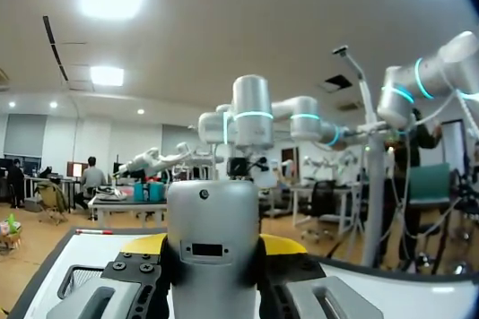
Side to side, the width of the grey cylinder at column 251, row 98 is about 91 mm.
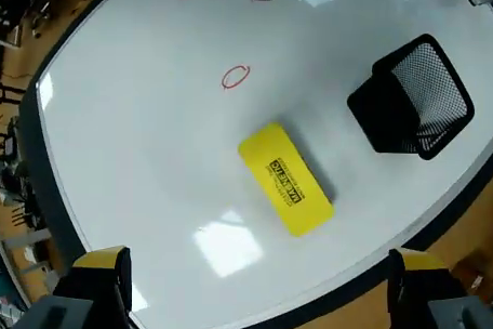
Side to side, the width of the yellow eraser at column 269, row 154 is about 46 mm.
